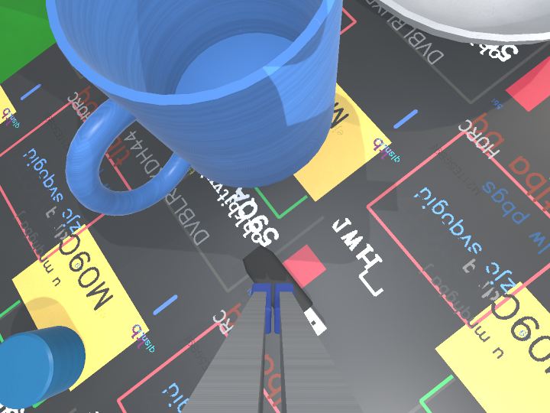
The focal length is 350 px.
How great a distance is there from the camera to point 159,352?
17.2cm

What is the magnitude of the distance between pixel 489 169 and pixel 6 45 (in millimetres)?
619

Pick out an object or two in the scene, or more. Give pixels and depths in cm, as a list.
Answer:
- cylinder [39,365]: 15.4 cm
- mug [196,56]: 19.6 cm
- USB stick [274,272]: 16.5 cm

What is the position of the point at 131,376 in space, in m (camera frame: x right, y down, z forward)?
(-0.070, 0.083, 0.172)

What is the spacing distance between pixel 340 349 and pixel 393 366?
0.02 meters

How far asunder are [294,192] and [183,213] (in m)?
0.06

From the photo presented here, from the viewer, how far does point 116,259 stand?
0.604ft

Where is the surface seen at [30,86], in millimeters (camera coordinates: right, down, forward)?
(-147, -72, 212)

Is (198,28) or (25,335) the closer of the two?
(25,335)

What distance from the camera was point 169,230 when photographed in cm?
18.3

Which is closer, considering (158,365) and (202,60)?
(158,365)

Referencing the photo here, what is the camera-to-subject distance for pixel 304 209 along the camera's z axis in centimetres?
17.7

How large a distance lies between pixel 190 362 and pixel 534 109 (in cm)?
20.6

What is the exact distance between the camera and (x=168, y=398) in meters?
0.17

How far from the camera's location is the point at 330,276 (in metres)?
0.17

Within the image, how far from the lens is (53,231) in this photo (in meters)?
0.19

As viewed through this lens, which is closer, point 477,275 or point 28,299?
point 477,275

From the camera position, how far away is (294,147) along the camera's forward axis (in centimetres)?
14.9
